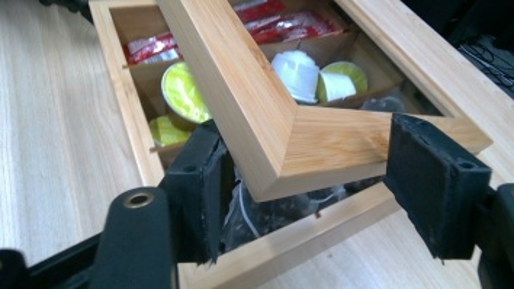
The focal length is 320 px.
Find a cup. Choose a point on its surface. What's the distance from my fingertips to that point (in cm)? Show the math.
Where the fingertips would meet: at (309, 133), depth ≈ 11.2 cm
Cup: at (294, 66), depth ≈ 25.0 cm
Ahead = object depth − fingertip depth = 25.0 − 11.2 = 13.8 cm
Right of the fingertips ≈ -0.1 cm
Down from the fingertips ≈ -4.5 cm
Total distance = √(ahead² + right² + down²) = √(13.8² + (-0.1)² + (-4.5)²) = 14.5 cm
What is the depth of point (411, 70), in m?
0.276
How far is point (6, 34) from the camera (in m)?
0.295
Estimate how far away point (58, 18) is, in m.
0.324
